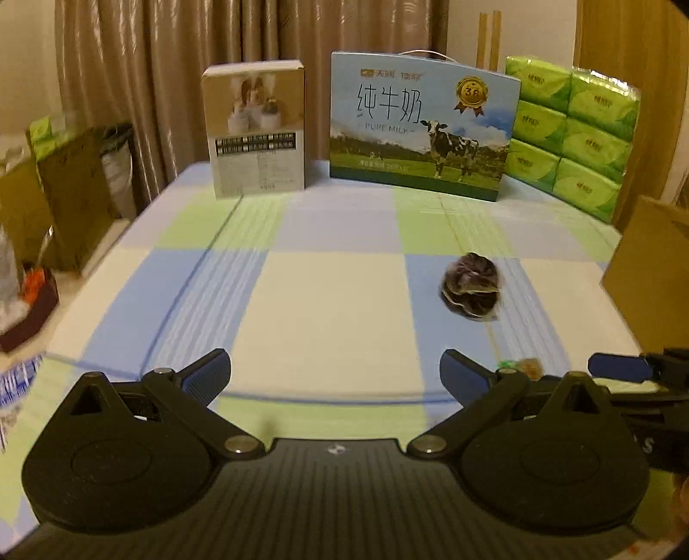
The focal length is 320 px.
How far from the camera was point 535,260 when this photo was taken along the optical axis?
340 millimetres

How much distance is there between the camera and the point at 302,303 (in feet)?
0.93

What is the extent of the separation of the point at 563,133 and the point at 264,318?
56.1 cm

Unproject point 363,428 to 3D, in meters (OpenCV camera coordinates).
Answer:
(0.017, 0.101, 0.193)

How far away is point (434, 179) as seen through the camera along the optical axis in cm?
45.5

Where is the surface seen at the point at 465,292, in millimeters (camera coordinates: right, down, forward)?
(109, 15, 257)

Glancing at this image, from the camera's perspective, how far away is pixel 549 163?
47.0 centimetres

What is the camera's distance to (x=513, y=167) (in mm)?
533

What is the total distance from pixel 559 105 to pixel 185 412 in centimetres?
62.5

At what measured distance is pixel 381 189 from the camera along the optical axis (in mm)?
464

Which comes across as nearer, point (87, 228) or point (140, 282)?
point (140, 282)

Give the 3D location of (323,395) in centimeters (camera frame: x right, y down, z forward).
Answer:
(-1.0, 8.3, 21.2)

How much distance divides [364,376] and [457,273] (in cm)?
12.3

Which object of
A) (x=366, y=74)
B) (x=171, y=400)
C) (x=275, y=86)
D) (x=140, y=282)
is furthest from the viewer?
(x=366, y=74)

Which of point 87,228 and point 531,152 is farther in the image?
point 87,228

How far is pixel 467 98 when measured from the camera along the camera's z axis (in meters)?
0.37

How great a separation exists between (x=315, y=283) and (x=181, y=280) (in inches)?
5.39

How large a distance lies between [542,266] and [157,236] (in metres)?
0.47

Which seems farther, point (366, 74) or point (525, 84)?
point (525, 84)

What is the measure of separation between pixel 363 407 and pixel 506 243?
28.4 centimetres

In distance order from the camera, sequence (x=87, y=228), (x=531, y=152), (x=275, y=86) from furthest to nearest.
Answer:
1. (x=87, y=228)
2. (x=531, y=152)
3. (x=275, y=86)

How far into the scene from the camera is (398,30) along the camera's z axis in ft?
3.29

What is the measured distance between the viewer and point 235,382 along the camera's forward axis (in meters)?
0.22
